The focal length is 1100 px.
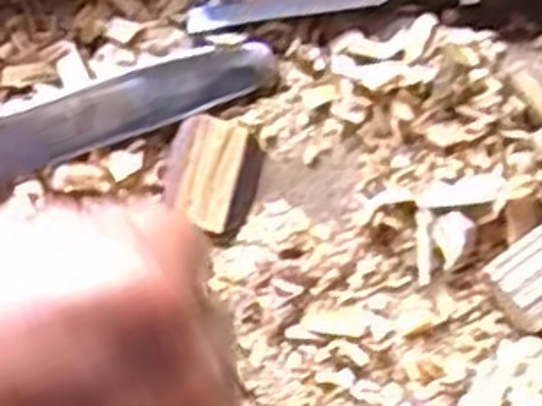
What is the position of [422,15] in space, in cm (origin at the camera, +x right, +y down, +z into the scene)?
(7.6, -9.5, 55.0)

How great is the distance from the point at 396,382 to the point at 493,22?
186 millimetres

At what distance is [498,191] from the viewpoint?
536 millimetres

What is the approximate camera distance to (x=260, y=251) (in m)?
0.535

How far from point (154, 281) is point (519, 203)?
1.119 ft

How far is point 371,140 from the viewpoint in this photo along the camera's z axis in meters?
0.543

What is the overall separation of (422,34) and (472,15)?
2.7 cm

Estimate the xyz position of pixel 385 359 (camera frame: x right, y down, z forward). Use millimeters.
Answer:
(54, 74, 523)

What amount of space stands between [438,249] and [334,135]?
0.076 m

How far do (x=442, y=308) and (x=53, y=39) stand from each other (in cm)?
23.4

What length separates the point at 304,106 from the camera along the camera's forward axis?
0.546 meters

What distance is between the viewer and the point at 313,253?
534mm

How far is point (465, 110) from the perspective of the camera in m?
0.541

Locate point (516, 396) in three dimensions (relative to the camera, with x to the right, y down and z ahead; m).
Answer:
(0.115, 0.090, 0.516)

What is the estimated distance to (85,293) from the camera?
0.709ft

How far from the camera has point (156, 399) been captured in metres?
0.216

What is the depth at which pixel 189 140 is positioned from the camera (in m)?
0.541

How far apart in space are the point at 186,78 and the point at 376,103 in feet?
0.314
